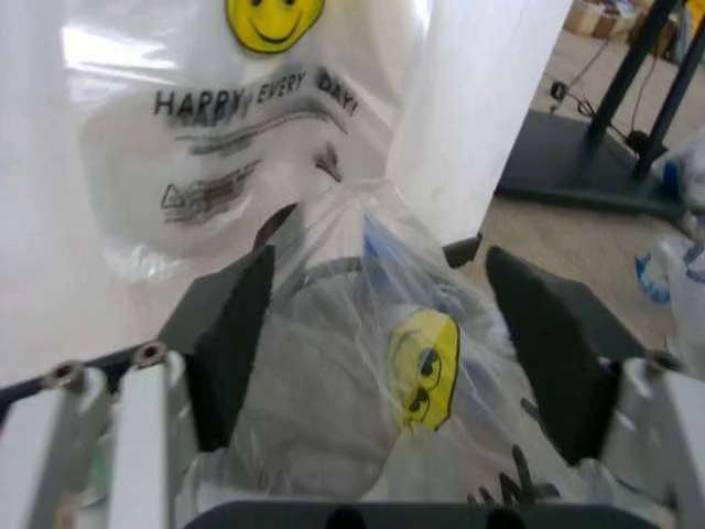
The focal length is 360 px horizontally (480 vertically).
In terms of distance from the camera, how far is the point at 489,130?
0.599m

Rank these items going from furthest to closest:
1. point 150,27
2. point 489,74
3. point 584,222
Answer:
point 584,222, point 489,74, point 150,27

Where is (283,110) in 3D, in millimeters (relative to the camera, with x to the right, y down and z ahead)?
(-67, -117, 356)

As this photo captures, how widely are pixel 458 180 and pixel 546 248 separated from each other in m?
0.420

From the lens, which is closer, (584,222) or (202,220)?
(202,220)

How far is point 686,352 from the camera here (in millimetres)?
717

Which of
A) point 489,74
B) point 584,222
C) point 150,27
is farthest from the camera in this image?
point 584,222

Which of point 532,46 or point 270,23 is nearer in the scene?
point 270,23

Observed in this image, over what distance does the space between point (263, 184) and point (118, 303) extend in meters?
0.188

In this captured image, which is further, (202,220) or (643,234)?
(643,234)

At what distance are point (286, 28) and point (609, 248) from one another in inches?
39.49

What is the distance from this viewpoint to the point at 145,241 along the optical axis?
0.305m

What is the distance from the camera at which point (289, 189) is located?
41.9cm

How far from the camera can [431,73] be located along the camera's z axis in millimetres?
467

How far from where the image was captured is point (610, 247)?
3.156ft

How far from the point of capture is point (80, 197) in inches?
12.44

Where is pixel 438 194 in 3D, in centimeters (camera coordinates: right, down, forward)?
(15.2, -9.4, 61.3)

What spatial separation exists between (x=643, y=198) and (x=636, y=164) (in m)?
0.175

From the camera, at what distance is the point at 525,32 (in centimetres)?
52.6

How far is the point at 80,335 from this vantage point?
1.255 ft

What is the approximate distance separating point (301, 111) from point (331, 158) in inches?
2.01

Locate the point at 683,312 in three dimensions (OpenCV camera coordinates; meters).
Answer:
(0.702, 0.071, 0.747)

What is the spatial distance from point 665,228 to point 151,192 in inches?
55.06
